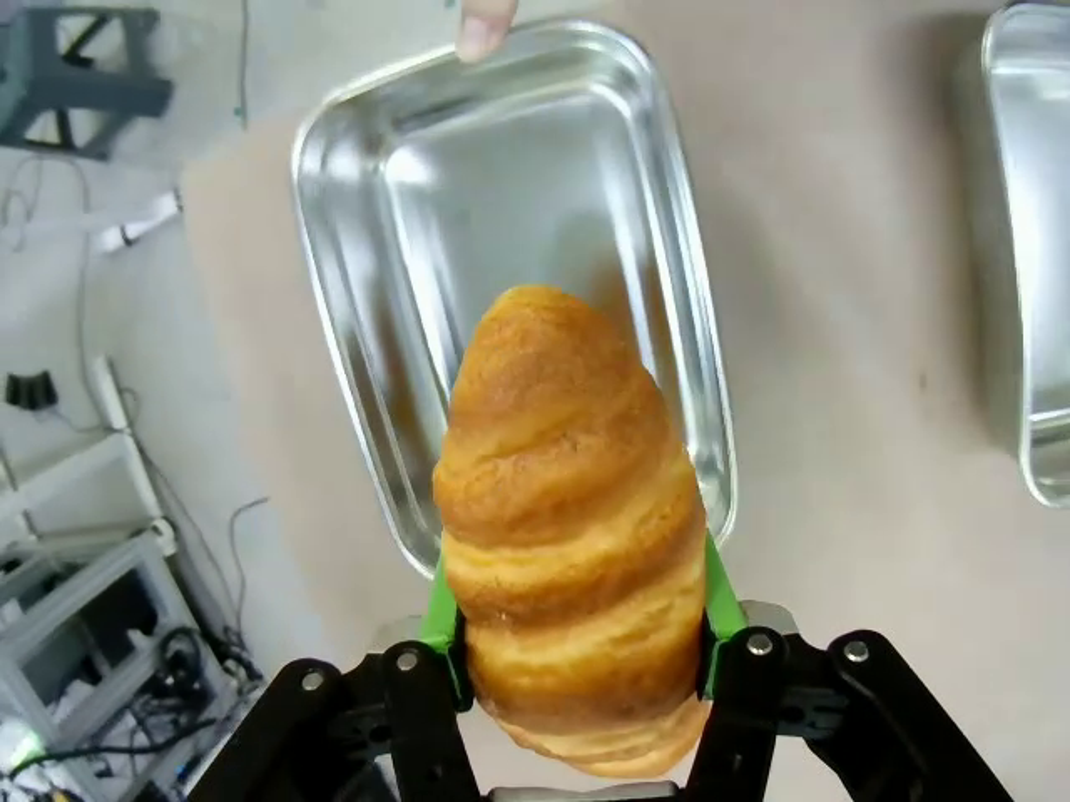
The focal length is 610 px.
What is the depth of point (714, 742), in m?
0.08
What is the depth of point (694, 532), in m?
0.11
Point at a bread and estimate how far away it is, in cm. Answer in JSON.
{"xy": [565, 488], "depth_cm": 10.3}
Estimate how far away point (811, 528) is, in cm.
24.5
